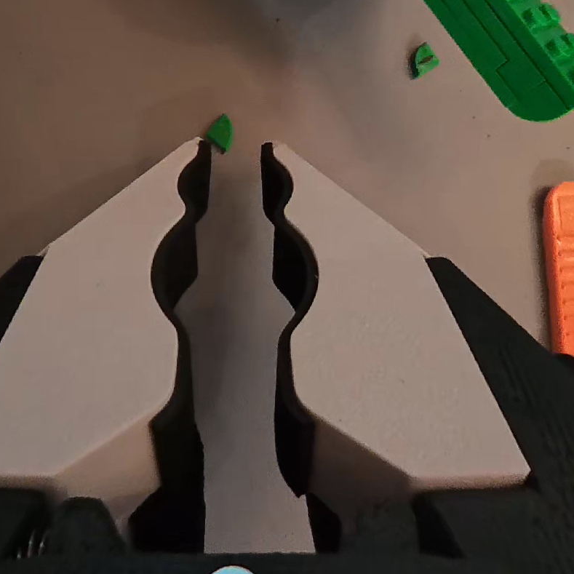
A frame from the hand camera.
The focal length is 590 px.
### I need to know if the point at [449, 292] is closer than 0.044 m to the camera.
nope

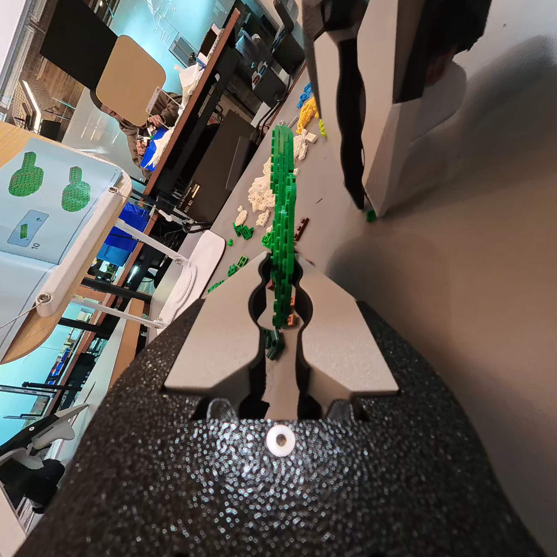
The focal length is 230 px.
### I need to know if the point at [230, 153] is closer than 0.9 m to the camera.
yep

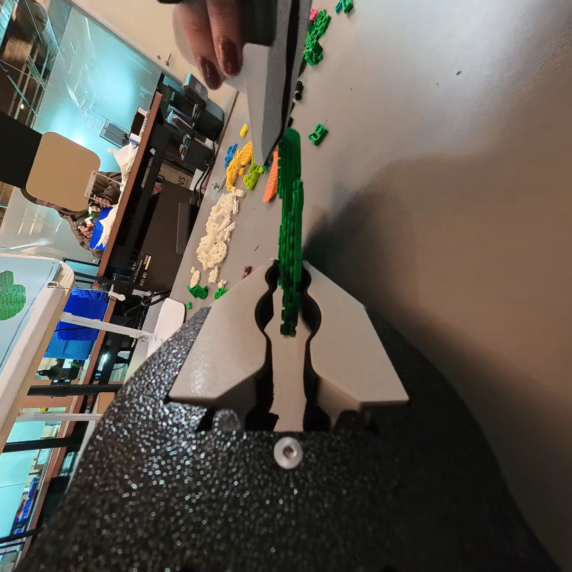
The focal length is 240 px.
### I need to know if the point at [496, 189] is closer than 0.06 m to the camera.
nope

